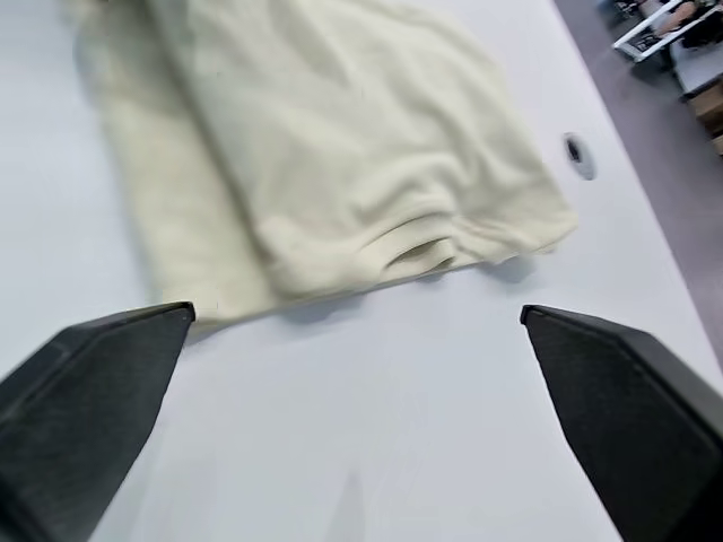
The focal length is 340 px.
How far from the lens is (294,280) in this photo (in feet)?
0.532

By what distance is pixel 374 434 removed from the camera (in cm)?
17.2

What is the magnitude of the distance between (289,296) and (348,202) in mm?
59

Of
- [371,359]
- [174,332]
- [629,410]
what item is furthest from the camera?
[371,359]

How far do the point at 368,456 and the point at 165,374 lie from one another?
0.114m

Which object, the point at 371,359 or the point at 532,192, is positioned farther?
the point at 532,192

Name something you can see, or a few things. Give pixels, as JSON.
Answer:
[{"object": "T-shirt", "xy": [329, 148]}]

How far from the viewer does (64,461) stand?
2.21 inches

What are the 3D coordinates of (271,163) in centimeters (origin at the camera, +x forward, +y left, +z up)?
(17.0, 4.4, 6.3)

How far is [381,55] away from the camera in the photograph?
9.31 inches

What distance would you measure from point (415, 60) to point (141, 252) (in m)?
0.225

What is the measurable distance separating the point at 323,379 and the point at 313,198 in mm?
91

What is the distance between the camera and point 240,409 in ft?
0.469

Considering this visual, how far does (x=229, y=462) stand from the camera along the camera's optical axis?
13.6 cm

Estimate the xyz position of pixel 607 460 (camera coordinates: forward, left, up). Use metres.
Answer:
(0.066, -0.047, -0.033)

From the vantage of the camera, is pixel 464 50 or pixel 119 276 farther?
pixel 464 50

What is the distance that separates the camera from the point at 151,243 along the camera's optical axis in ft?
0.469

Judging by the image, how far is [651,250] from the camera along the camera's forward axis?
395 mm
